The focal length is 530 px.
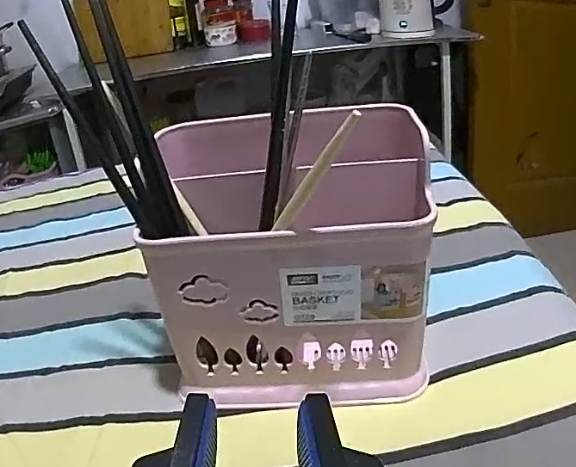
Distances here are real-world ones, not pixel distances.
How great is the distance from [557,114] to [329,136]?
150.4 cm

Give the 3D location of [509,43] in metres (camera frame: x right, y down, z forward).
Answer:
(0.651, -0.564, 1.391)

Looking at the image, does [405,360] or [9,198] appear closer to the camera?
[405,360]

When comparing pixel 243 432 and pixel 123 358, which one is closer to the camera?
pixel 243 432

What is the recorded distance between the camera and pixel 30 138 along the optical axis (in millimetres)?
1291

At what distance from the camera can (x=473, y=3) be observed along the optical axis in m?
1.329

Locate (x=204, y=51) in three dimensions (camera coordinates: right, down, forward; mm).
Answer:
(-231, -526, 1445)

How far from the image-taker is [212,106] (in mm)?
1626

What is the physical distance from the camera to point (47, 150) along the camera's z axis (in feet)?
4.251

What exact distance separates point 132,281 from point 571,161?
1.618m

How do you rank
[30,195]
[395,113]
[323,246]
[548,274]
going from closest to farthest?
[323,246] → [395,113] → [548,274] → [30,195]

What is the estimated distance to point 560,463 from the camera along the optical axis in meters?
0.233

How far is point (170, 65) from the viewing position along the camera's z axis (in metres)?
1.297

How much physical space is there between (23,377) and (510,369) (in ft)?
1.063

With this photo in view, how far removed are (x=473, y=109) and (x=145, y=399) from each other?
1416mm

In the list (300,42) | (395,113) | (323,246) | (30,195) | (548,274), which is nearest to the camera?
(323,246)

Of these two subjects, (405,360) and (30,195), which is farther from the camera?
(30,195)

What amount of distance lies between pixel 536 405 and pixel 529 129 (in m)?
1.464

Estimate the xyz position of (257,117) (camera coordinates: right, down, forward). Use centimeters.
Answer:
(-1.7, -6.9, 30.7)

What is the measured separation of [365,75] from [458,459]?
1503mm

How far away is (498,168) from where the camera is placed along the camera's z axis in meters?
1.573

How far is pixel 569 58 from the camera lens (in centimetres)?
142.9

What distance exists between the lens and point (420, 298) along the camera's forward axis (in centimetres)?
25.4
